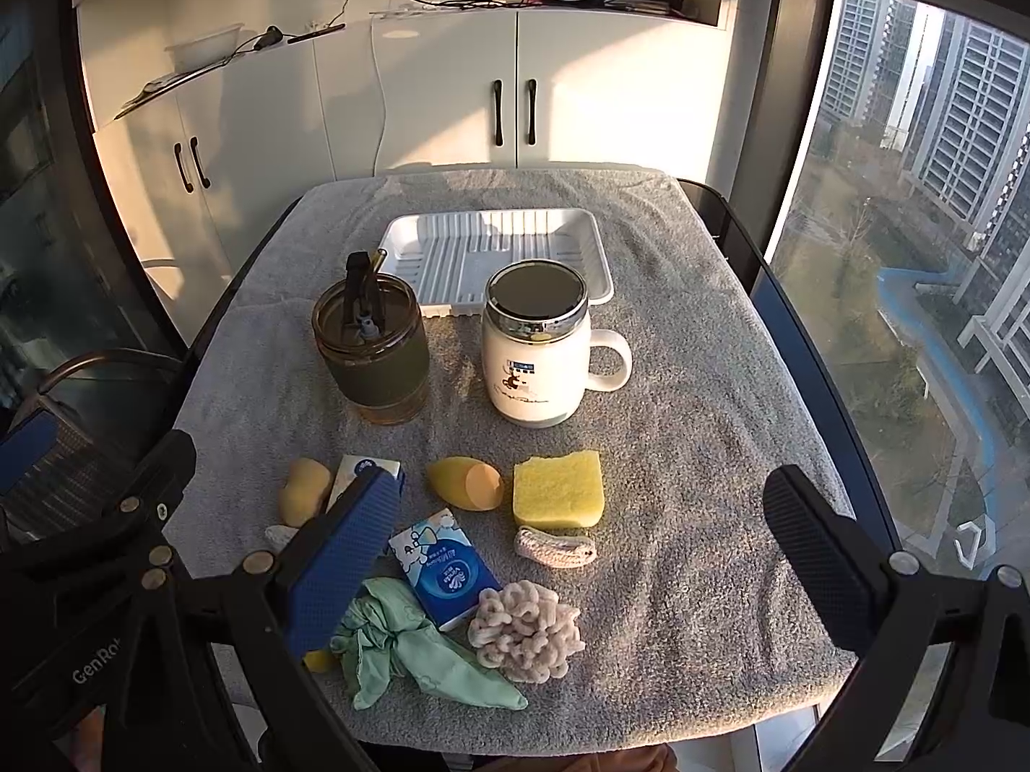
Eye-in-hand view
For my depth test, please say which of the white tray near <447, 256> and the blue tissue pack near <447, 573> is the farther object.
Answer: white tray
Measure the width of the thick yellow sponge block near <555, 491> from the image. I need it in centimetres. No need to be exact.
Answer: 7
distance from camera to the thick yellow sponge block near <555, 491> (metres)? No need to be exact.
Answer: 0.31
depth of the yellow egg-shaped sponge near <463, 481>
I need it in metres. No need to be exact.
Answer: 0.30
